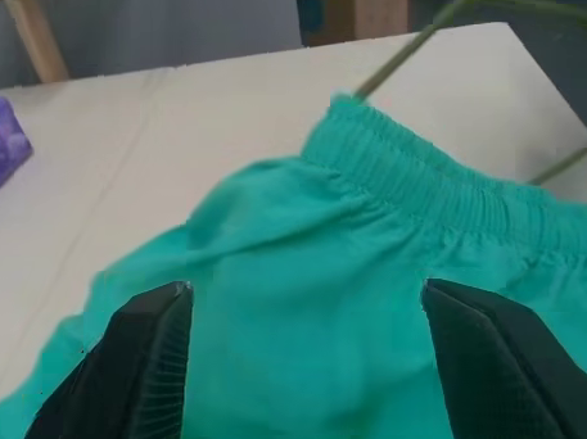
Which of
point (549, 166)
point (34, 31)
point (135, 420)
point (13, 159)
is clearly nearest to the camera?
point (135, 420)

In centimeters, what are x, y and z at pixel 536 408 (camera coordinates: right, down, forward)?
(3.1, 2.4, 6.4)

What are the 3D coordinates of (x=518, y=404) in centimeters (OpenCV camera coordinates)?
(3.0, 2.5, 6.8)

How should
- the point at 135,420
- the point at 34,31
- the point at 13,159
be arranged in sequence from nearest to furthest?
the point at 135,420, the point at 13,159, the point at 34,31

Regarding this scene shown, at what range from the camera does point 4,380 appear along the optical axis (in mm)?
263

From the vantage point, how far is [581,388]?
65mm

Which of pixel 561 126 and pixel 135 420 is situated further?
pixel 561 126

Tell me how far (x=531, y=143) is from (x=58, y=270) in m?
0.358

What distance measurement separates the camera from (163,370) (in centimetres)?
7.5

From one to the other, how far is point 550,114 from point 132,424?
43.9 centimetres

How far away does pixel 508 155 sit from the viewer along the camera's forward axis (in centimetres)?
37.8

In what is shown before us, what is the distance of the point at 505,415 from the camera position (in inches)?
2.77

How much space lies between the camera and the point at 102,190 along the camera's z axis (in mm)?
436

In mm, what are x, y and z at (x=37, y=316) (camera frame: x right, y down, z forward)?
(-161, 61, 309)

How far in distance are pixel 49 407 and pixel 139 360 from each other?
13 mm

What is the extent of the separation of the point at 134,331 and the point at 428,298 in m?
0.057

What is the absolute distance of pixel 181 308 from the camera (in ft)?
0.297

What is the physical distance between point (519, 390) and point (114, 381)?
54mm

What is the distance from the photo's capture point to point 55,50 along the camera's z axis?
2.375 feet

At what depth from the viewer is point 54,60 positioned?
0.716 meters

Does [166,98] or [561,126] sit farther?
[166,98]

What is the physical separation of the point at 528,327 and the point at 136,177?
16.08 inches
